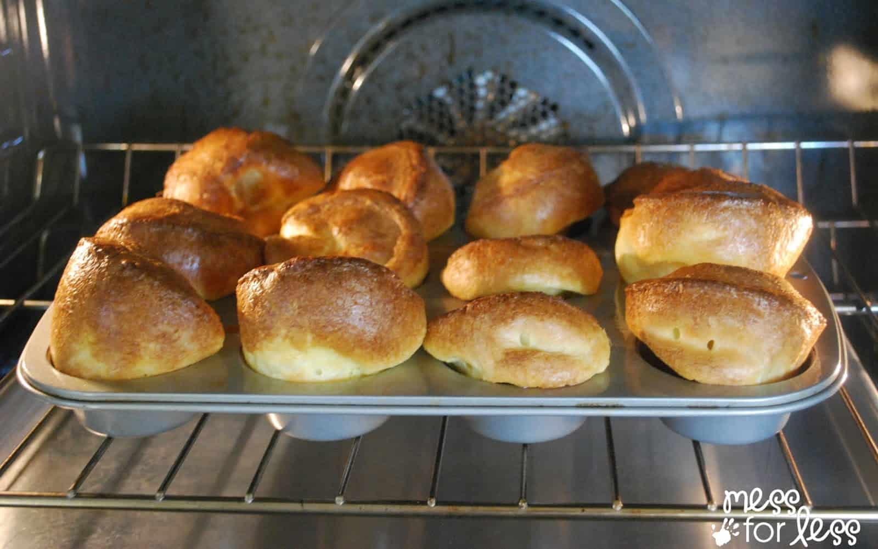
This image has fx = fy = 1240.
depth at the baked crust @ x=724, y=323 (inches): 20.9
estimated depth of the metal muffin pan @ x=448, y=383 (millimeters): 534
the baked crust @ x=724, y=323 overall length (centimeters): 8.3
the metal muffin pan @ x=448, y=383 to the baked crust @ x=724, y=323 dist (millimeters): 120
